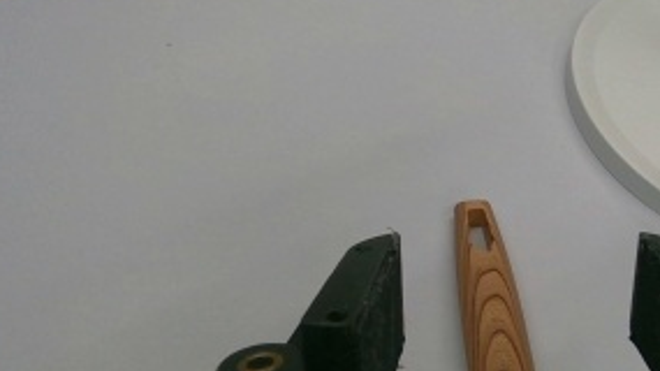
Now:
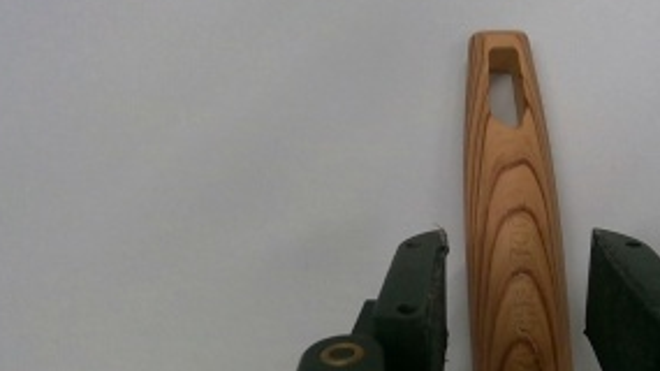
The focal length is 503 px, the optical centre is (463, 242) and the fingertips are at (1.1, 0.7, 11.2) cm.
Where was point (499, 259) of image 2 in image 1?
[484, 325]
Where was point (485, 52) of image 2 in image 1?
[465, 211]
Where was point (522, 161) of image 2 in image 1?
[493, 269]
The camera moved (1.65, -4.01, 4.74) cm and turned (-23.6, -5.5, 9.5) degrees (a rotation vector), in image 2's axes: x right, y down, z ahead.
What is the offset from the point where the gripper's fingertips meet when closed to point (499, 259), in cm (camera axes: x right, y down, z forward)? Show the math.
Match in image 1: (484, 325)
Lens distortion: small
With the camera's turn undone = (484, 325) rotated by (23.6, 5.5, -9.5) degrees = (530, 106)
Parallax in y = 106 − 259 = -153 px
Pixels from centre = 106 − 242 = -136 px
Depth = (focal length × move down − pixels from centre × move ahead) / parallax = (503 × (-4.01) − (-136) × 4.74) / (-153) = (-2017.03 − (-644.64)) / (-153) = -1372.39 / (-153) = 9.0 cm
Right of the camera = (x − centre x) × depth / focal length = (499 − 463) × 9.0 / 503 = 0.6 cm
Down from the camera = (y − centre y) × depth / focal length = (259 − 242) × 9.0 / 503 = 0.3 cm
From the fingertips = (right, down, depth) − fingertips = (0.6, 0.3, 9.0) − (1.1, 0.7, 11.2) = (-0.5, -0.4, -2.2) cm
Is that point where the fingertips would close? maybe
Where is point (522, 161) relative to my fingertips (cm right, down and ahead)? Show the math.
Match in image 1: (493, 269)
Lens distortion: small
With the camera's turn undone = (493, 269) rotated by (23.6, 5.5, -9.5) degrees = (532, 43)
Parallax in y = 43 − 161 = -118 px
Pixels from centre = 43 − 242 = -199 px
Depth = (focal length × move down − pixels from centre × move ahead) / parallax = (503 × (-4.01) − (-199) × 4.74) / (-118) = (-2017.03 − (-943.26)) / (-118) = -1073.77 / (-118) = 9.1 cm
Right of the camera = (x − centre x) × depth / focal length = (522 − 463) × 9.1 / 503 = 1.1 cm
Down from the camera = (y − centre y) × depth / focal length = (161 − 242) × 9.1 / 503 = -1.5 cm
From the fingertips = (right, down, depth) − fingertips = (1.1, -1.5, 9.1) − (1.1, 0.7, 11.2) = (0.0, -2.2, -2.1) cm
Is that point where the fingertips would close? no
